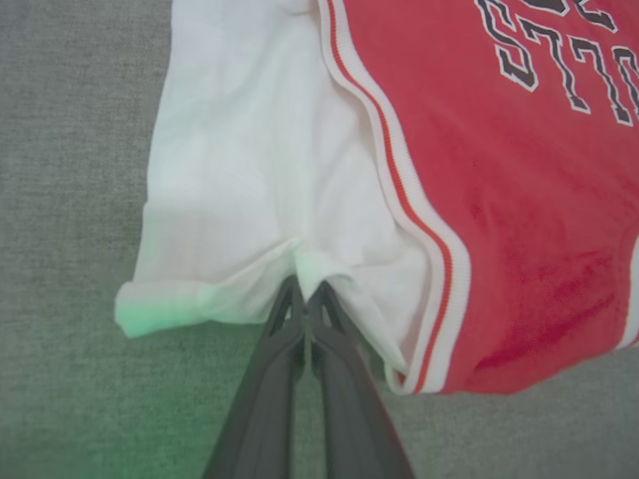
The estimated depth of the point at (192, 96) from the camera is 11.4 cm.
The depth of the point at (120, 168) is 10.3 cm.
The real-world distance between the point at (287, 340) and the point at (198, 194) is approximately 5.7 cm.
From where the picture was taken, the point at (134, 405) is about 8.9 cm away.
